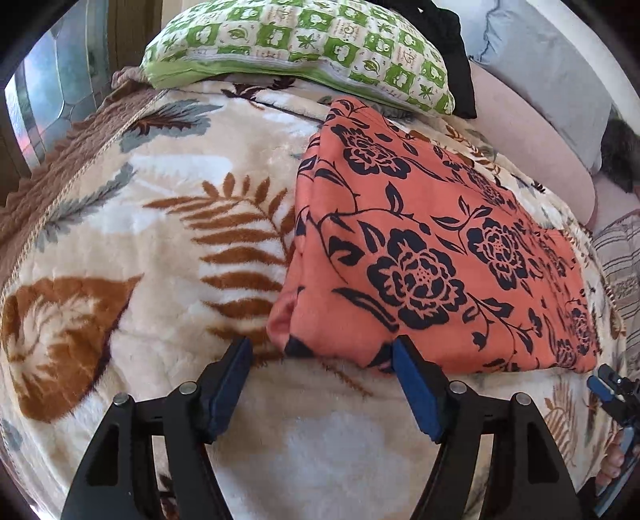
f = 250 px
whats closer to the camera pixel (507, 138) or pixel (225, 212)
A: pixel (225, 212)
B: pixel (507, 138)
A
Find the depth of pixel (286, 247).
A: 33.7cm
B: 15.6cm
B
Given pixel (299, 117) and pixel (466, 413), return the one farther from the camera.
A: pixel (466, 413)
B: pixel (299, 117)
B
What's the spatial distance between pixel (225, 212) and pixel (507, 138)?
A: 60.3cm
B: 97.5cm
A
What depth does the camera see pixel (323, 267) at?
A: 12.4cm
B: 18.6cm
A
